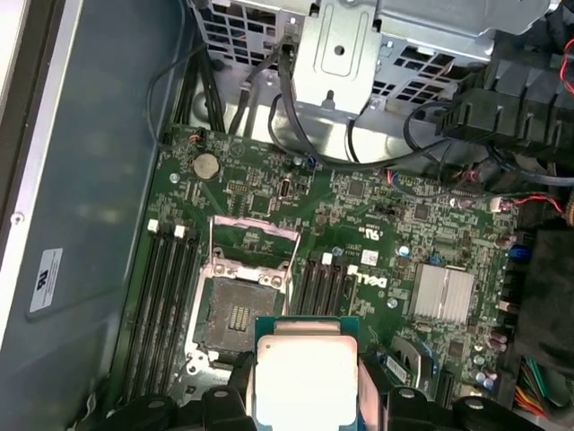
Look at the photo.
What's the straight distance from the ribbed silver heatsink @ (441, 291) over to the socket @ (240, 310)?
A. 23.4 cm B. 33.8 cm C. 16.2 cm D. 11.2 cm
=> C
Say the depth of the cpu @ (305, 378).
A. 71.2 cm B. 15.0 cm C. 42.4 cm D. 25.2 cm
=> B
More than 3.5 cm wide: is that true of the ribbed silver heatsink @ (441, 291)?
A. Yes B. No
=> A
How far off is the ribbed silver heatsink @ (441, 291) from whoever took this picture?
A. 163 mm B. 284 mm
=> B
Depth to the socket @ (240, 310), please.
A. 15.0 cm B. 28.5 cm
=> B
